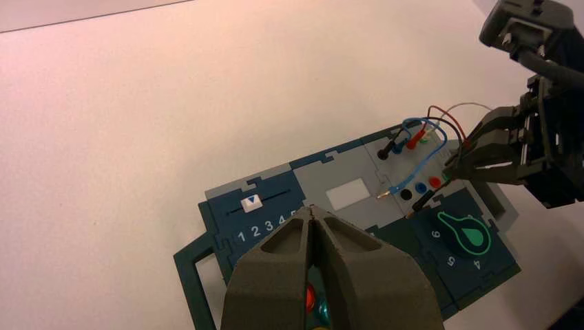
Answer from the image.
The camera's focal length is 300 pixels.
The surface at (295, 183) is 3.3 in above the work surface.
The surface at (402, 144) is 3.5 in above the work surface.
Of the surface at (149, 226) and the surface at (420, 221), the surface at (420, 221) is higher.
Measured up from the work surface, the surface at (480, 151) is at 7.3 in.
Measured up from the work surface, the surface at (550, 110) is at 9.6 in.
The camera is 15.5 in above the work surface.
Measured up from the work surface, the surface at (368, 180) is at 3.3 in.
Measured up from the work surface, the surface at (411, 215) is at 3.3 in.
